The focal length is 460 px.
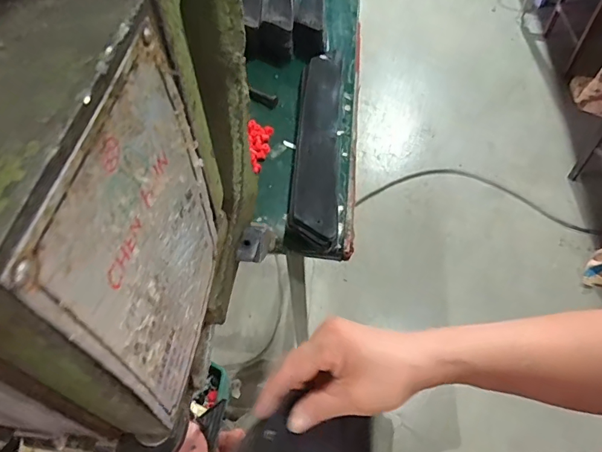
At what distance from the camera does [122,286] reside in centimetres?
11.0

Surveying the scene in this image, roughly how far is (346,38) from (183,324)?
2.870ft

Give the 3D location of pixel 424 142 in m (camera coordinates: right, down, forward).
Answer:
(0.501, -0.337, 1.834)

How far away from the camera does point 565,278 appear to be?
58.29 inches

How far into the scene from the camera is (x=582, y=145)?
1.747m

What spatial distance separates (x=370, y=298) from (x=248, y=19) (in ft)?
3.049

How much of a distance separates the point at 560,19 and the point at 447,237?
1.282m

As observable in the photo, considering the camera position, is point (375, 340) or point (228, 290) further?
point (375, 340)

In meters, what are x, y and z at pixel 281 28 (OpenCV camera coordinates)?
(-0.036, -0.363, 0.838)

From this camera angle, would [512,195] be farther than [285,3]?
Yes

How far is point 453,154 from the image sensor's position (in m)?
1.785

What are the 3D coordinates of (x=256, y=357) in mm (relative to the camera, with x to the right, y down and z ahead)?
(-133, 394, 1371)

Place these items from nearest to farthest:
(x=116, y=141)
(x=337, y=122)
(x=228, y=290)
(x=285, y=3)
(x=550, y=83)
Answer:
(x=116, y=141), (x=228, y=290), (x=337, y=122), (x=285, y=3), (x=550, y=83)

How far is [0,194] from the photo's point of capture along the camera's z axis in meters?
0.075

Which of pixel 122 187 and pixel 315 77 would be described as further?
pixel 315 77

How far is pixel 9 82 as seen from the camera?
0.299 feet

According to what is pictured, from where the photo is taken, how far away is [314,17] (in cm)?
86.1

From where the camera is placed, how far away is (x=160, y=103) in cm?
12.2

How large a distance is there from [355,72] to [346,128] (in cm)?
14.6

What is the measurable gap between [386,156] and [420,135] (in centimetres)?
18.7

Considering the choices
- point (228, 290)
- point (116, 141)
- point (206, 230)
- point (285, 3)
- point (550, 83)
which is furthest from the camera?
point (550, 83)

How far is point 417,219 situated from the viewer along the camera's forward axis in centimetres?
164.2

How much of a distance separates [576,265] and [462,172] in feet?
1.673
